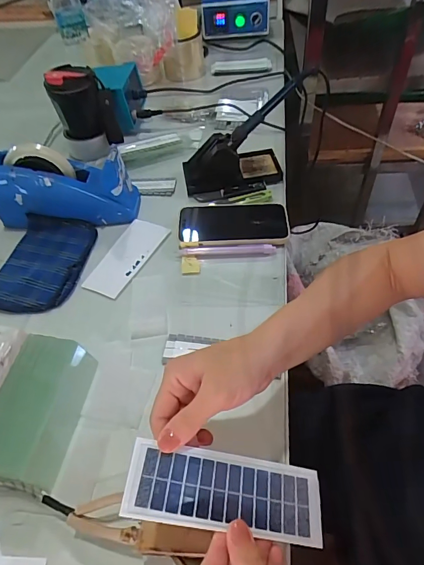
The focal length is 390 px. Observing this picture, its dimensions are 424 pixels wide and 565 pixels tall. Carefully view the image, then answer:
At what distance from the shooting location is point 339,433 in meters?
0.561

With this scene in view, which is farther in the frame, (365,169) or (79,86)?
(365,169)

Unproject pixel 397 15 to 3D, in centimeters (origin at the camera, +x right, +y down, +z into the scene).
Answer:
(67.1, -96.2, 142.1)

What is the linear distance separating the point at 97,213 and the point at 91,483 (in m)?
0.381

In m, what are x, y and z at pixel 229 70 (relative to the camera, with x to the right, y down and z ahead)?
(0.042, -0.506, 0.940)

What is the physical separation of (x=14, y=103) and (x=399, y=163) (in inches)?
46.22

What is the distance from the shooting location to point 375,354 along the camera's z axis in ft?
3.102

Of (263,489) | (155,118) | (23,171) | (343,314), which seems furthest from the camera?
(155,118)

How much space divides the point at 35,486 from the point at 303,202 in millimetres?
1347

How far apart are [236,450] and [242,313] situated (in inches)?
6.56

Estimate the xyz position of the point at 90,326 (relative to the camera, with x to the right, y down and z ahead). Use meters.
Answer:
(-0.154, 0.056, 0.500)

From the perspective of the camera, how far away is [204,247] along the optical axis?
0.564 meters

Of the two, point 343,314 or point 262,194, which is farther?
point 262,194

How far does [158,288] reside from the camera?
53.4cm

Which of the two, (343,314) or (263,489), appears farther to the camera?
(343,314)

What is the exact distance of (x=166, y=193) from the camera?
26.14 inches

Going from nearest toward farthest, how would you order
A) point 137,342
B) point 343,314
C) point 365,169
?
point 343,314, point 137,342, point 365,169

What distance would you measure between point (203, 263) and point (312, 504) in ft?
1.110

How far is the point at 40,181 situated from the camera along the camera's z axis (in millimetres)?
570

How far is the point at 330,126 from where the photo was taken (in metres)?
1.196

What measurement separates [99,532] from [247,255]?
0.368m

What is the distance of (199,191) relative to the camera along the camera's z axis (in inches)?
25.84

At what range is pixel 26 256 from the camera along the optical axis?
0.582 metres
